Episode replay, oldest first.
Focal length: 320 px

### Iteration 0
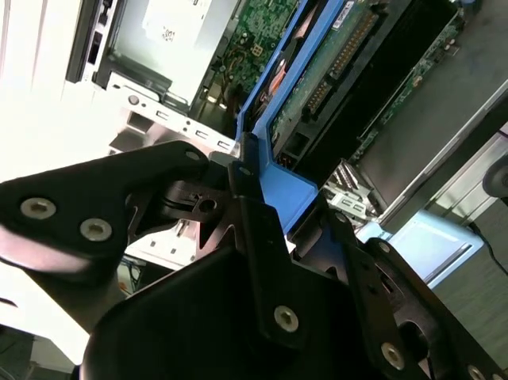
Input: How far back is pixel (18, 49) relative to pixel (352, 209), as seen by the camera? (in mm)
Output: Close to 73 mm.
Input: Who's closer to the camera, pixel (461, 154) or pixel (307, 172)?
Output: The closer one is pixel (307, 172).
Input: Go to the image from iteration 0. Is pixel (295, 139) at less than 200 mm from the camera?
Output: Yep.
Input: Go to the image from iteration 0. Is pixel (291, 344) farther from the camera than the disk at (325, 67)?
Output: Nope.

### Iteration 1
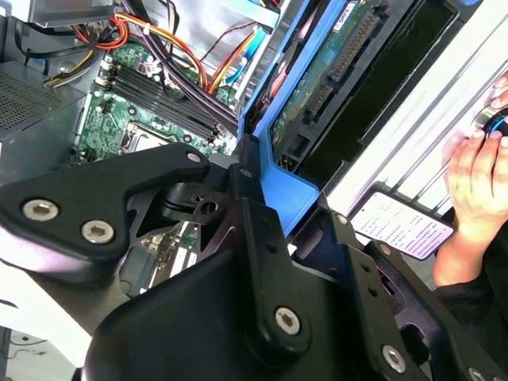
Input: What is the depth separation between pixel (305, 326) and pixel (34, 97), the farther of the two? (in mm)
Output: The gap is 264 mm.
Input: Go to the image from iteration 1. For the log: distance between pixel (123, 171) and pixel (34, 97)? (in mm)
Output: Close to 326 mm.
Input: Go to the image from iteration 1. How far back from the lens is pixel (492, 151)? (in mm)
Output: 373 mm from the camera.
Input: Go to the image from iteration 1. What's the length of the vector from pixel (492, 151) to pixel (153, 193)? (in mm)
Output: About 424 mm, straight-line.
